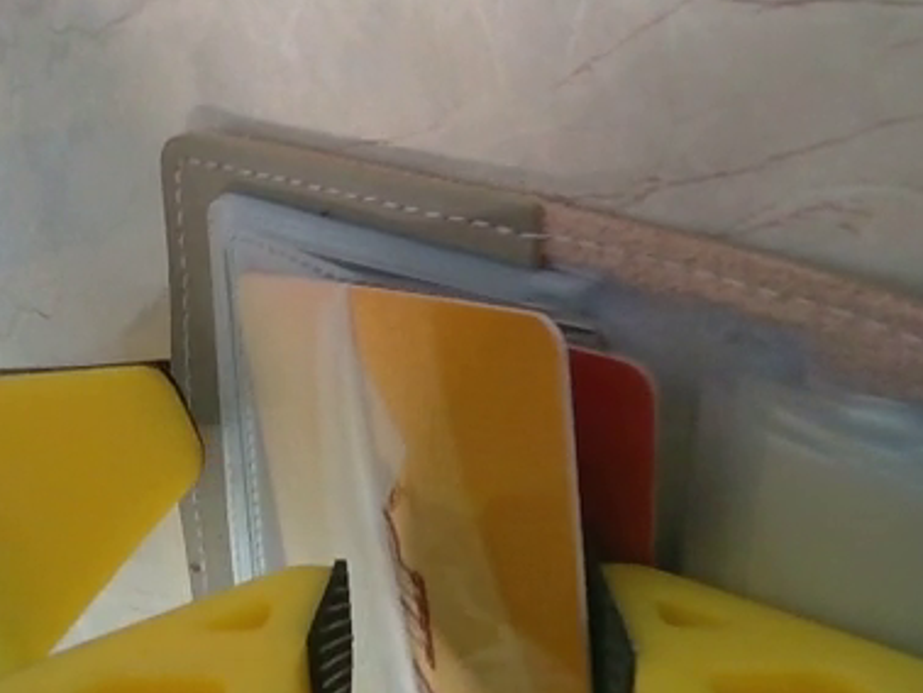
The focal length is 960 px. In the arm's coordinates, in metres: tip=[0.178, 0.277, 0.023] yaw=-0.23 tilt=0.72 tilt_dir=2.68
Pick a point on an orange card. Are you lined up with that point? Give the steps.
Orange card: pixel (460, 445)
Spot straight below the gripper: (472, 606)
Offset right in the picture ≈ -0.002 m
Offset up in the picture ≈ 0.016 m
Picture right, in the arm's axes = (cos(yaw), sin(yaw)) = (cos(-0.23), sin(-0.23)) = (0.974, -0.228)
Picture up, in the arm's axes = (-sin(yaw), cos(yaw)) = (0.228, 0.974)
Move = offset right × picture right + offset up × picture up = -0.002 × (0.974, -0.228) + 0.016 × (0.228, 0.974) = (0.002, 0.016) m
New position = tip + move = (0.178, 0.277) + (0.002, 0.016) = (0.180, 0.293) m
Distance to move = √(0.002² + 0.016²) = 0.016 m
Lined up (within 0.02 m)? 0.016 < 0.02, so yes
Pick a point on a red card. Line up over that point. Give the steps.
Red card: pixel (621, 445)
Spot straight below the gripper: (472, 606)
Offset right in the picture ≈ 0.010 m
Offset up in the picture ≈ 0.017 m
Picture right, in the arm's axes = (cos(yaw), sin(yaw)) = (cos(-0.23), sin(-0.23)) = (0.974, -0.228)
Picture up, in the arm's axes = (-sin(yaw), cos(yaw)) = (0.228, 0.974)
Move = offset right × picture right + offset up × picture up = 0.010 × (0.974, -0.228) + 0.017 × (0.228, 0.974) = (0.014, 0.014) m
New position = tip + move = (0.178, 0.277) + (0.014, 0.014) = (0.192, 0.291) m
Distance to move = √(0.014² + 0.014²) = 0.01980 m
Lined up before the move (within 0.02 m)? 0.01980 < 0.02, so yes
